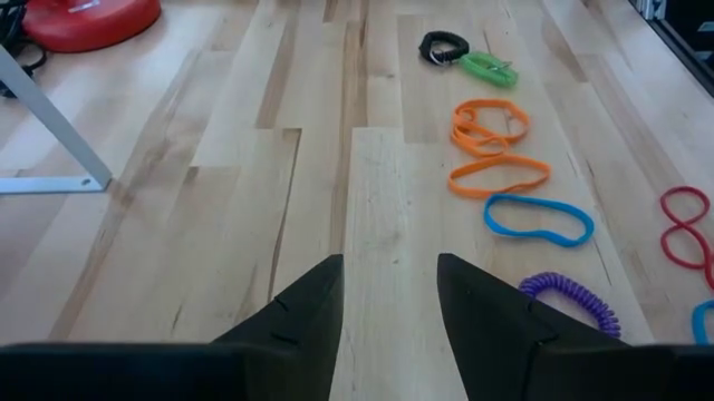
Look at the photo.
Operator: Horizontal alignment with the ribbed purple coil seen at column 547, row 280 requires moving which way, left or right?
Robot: Right
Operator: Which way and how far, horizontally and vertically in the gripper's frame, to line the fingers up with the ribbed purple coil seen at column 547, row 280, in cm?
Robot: Right by 10.1 cm, down by 6.1 cm
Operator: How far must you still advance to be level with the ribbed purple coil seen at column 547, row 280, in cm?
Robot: About 9.0 cm
